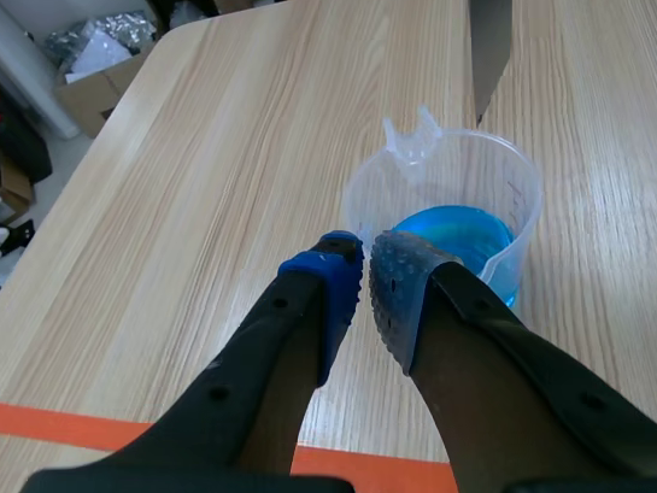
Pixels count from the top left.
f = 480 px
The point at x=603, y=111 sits 13.6 in from the camera.
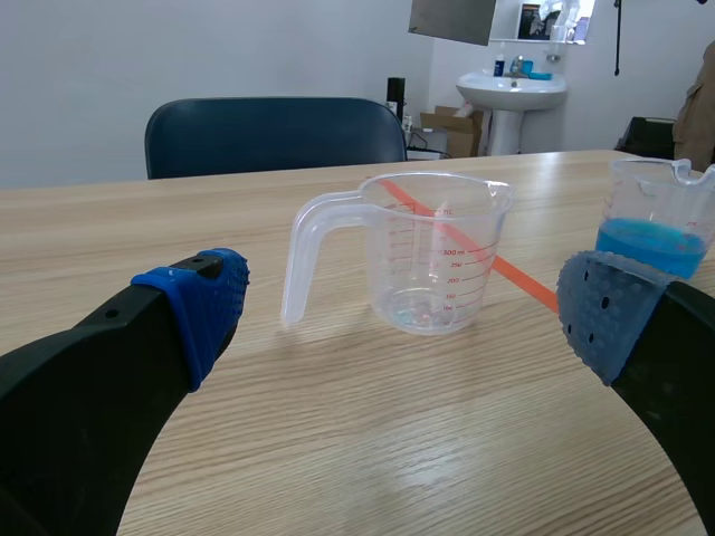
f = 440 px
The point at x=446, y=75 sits 105.1 in from the camera.
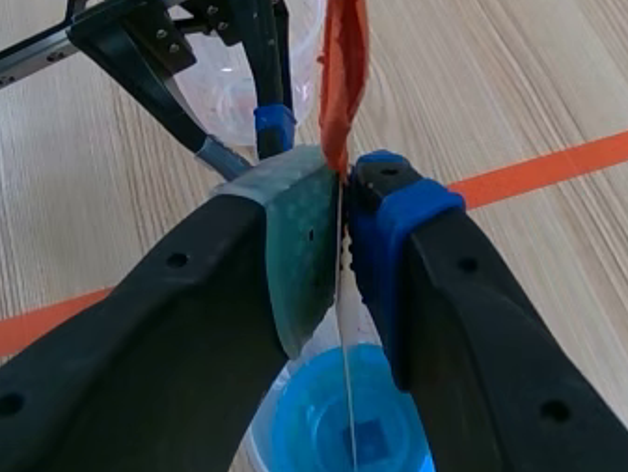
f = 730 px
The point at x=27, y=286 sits 17.1 in from the camera.
